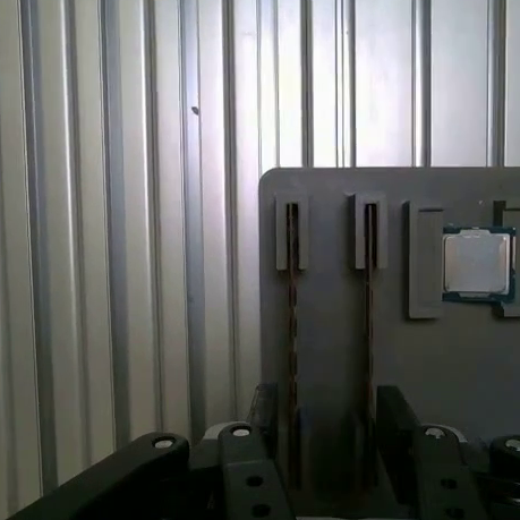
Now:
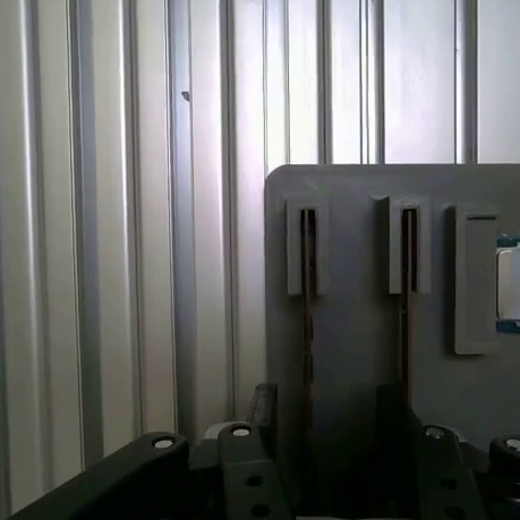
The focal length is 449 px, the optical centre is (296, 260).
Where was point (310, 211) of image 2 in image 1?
[294, 205]
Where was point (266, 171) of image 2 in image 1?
[260, 173]
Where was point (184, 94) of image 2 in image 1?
[193, 109]
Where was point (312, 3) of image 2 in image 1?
[297, 36]
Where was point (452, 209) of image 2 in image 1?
[407, 203]
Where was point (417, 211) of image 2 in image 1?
[377, 205]
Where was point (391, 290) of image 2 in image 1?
[357, 266]
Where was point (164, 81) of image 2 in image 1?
[178, 96]
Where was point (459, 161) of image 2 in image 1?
[415, 164]
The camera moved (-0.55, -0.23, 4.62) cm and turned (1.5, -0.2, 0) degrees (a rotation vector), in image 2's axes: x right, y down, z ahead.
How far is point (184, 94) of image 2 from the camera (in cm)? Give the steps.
Match in image 1: (193, 109)
Lens distortion: small
With the camera's turn undone = (193, 109) rotated by (-1.5, 0.2, 0) degrees = (196, 122)
Shift in y = 122 - 94 = 28 px
Pixels from centre = 122 - 260 = -138 px
Depth = (focal length * move down - pixels from centre * move ahead) / shift = (449 * (-0.23) - (-138) * 4.62) / 28 = (-103.27 - (-637.56)) / 28 = 534.29 / 28 = 19.1 cm
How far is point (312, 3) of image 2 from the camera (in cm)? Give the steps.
Match in image 1: (297, 36)
Lens distortion: small
With the camera's turn undone = (297, 36) rotated by (-1.5, 0.2, 0) degrees = (299, 50)
Shift in y = 50 - 3 = 47 px
Pixels from centre = 50 - 260 = -210 px
Depth = (focal length * move down - pixels from centre * move ahead) / shift = (449 * (-0.23) - (-210) * 4.62) / 47 = (-103.27 - (-970.2)) / 47 = 866.93 / 47 = 18.4 cm
